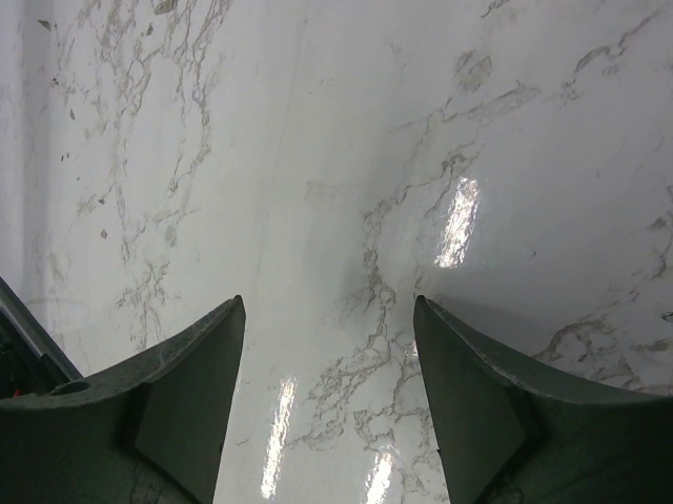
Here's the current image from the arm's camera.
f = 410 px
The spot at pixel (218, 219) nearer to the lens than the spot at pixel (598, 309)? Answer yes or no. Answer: No.
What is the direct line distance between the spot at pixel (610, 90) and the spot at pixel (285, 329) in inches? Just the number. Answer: 6.1
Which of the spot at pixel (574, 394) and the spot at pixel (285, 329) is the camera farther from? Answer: spot at pixel (285, 329)
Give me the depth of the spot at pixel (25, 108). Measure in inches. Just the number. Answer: 15.3
